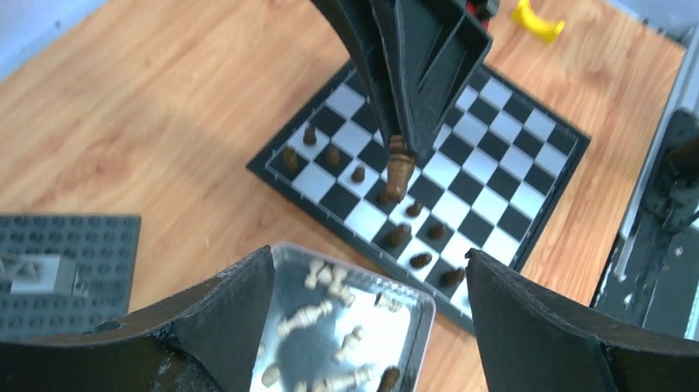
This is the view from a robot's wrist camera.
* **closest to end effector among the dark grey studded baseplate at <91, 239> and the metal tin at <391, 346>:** metal tin
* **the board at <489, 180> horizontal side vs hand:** right
